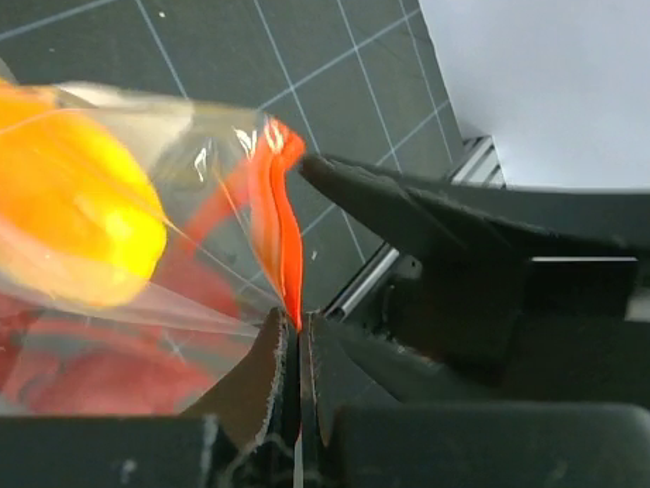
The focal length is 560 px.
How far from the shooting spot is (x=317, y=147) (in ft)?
1.607

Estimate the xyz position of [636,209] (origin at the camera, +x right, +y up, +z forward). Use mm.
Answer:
(97, 11, 175)

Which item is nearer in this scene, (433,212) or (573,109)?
(433,212)

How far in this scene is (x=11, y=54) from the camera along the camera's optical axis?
0.990 ft

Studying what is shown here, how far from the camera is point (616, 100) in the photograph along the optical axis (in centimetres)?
62.3

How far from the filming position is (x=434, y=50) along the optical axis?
64.5 cm

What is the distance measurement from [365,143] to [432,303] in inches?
13.75

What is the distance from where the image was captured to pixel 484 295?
202 millimetres

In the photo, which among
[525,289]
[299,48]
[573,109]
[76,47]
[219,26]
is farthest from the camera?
[573,109]

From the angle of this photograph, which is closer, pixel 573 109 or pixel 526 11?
pixel 526 11

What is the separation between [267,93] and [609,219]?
1.058 feet

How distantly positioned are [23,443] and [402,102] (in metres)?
0.591

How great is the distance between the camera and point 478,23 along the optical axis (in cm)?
64.4

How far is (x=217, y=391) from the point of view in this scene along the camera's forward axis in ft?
0.293

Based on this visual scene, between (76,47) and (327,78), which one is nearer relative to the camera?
(76,47)

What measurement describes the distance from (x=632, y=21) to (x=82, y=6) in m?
0.521

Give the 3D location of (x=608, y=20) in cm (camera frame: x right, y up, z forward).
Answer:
(29.2, 23.0, 57.7)

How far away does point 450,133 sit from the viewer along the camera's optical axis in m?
0.667

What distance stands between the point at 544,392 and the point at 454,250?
0.193ft

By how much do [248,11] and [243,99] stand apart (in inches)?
2.78

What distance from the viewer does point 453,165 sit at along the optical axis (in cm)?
67.2

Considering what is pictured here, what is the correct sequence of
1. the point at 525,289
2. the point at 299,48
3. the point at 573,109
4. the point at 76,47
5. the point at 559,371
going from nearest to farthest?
the point at 559,371 → the point at 525,289 → the point at 76,47 → the point at 299,48 → the point at 573,109

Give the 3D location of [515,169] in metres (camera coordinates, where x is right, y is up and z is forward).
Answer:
(0.255, 0.099, 0.750)
